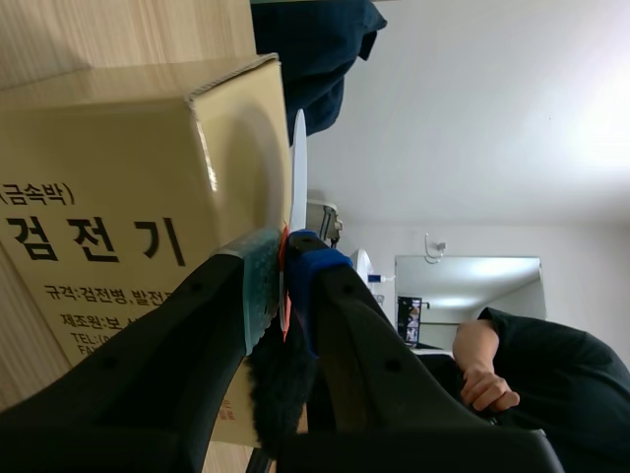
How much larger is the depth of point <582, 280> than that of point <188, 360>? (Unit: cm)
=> 202.8 cm
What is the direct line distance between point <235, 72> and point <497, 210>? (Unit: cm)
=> 218.7 cm
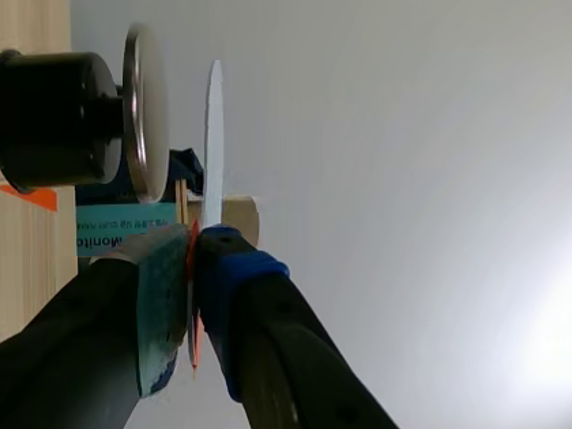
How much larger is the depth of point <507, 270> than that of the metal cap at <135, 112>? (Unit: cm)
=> 122.2 cm
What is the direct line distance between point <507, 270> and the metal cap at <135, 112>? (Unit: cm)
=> 136.5 cm
